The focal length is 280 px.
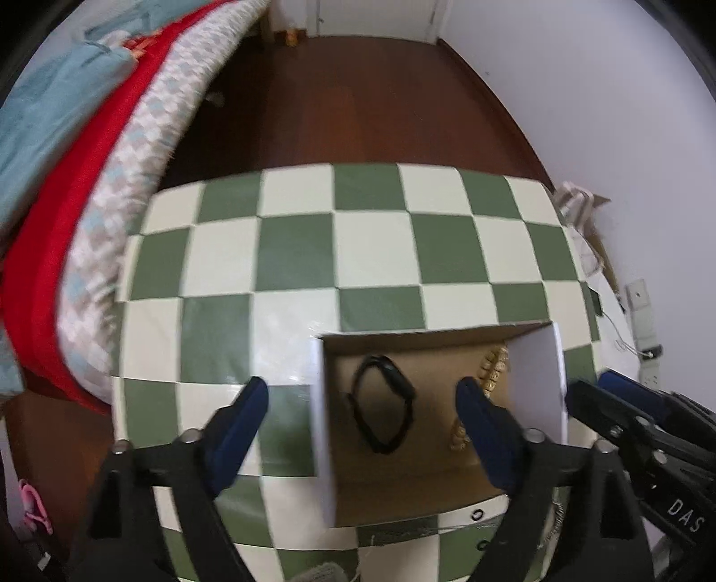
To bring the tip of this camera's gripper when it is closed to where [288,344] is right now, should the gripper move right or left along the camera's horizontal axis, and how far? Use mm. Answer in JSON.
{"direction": "left", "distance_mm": 59}

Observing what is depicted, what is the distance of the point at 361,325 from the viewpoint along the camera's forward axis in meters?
0.233

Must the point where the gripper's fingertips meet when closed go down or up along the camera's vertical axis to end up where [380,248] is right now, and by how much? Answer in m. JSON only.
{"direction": "up", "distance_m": 0.087}

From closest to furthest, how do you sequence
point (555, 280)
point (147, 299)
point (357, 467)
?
point (357, 467) → point (147, 299) → point (555, 280)

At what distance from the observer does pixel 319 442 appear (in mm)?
139

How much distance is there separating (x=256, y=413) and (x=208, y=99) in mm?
1432

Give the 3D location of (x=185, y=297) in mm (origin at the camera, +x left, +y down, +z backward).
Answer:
(166, -6, -224)

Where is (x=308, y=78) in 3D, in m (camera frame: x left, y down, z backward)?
(0.256, -1.117, -1.002)

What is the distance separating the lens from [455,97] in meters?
1.059

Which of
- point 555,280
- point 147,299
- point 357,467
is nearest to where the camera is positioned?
point 357,467

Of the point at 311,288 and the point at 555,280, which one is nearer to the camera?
the point at 311,288

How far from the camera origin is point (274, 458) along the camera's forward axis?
19.4 cm

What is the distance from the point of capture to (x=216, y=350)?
0.214m

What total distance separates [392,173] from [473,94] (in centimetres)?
143.5

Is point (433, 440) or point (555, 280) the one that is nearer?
point (433, 440)

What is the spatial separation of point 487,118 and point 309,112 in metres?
0.868

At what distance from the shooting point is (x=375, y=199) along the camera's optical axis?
27.0 centimetres

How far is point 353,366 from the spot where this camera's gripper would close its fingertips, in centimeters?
9.1

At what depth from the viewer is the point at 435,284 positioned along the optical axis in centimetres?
25.0

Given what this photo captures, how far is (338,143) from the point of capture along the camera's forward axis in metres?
0.868

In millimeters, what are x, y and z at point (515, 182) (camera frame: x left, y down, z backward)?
(-212, -166, -305)

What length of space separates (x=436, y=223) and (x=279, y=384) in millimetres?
217

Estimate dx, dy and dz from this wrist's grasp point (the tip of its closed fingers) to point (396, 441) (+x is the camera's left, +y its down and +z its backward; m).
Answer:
(-0.029, 0.074, -0.066)

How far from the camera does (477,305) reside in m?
0.248

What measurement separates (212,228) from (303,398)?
0.190 meters

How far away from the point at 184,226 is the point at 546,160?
4.059 ft

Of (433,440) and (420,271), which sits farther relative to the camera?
(420,271)
